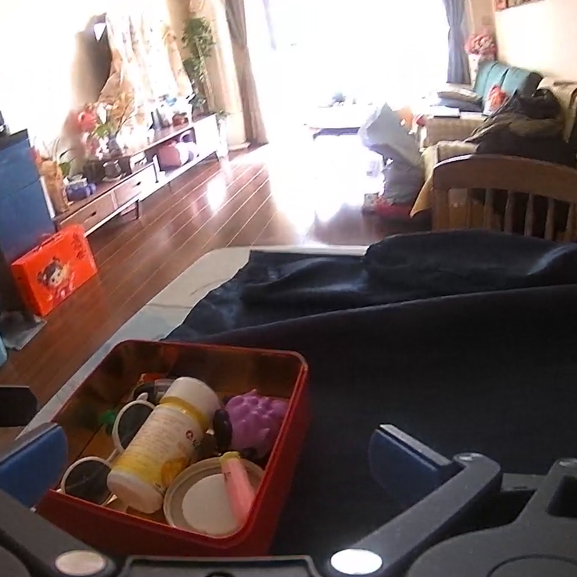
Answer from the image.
(1) Which way would a fan aimed from the purple spiky toy at the bottle located at (165, 445) push the air, left or right as seen by the camera?
Solution: Left
(2) From the camera's view, is it untrue that the purple spiky toy is not to the left of the bottle located at (165, 445)?
Solution: No
(3) Measured horizontally, which side edge of the photo is a longer distance from the dark blue cloth located at (525, 351): left or right?
Solution: Left
(4) If you swept your gaze across the photo from one side edge to the other, which edge, right or left, should you start from to reach the dark blue cloth located at (525, 351) as early as possible?
Solution: Right
